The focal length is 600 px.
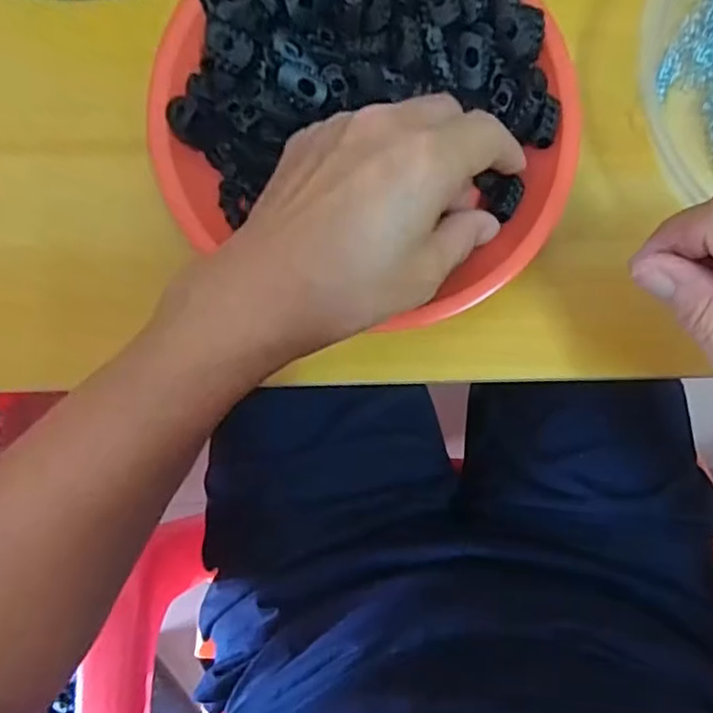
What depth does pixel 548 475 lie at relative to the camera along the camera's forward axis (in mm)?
397

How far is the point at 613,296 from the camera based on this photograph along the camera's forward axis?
29.9 cm

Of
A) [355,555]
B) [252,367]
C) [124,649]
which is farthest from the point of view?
[355,555]

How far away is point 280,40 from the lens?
309 mm

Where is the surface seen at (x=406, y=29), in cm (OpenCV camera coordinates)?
(2.8, -14.5, 30.4)

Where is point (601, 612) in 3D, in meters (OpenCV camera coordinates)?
(0.142, 0.150, 0.310)

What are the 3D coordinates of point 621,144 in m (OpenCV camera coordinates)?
(0.140, -0.109, 0.314)

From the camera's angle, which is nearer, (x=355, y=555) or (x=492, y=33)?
(x=492, y=33)

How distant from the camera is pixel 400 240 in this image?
0.778 ft

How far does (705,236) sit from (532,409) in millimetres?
251

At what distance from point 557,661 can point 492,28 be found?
1.021 ft

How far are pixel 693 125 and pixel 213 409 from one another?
279 mm

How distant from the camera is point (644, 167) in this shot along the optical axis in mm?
306

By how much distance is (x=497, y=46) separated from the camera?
12.00 inches

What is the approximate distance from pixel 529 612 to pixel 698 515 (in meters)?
0.17

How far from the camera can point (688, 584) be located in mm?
360

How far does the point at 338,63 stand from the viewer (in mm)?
310

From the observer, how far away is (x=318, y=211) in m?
0.23

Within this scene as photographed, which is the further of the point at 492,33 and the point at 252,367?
the point at 492,33

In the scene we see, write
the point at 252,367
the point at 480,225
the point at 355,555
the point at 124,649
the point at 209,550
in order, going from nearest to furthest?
1. the point at 252,367
2. the point at 480,225
3. the point at 124,649
4. the point at 355,555
5. the point at 209,550

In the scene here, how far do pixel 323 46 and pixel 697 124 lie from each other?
0.625ft

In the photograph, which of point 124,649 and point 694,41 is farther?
point 124,649

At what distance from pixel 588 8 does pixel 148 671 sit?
44.6cm
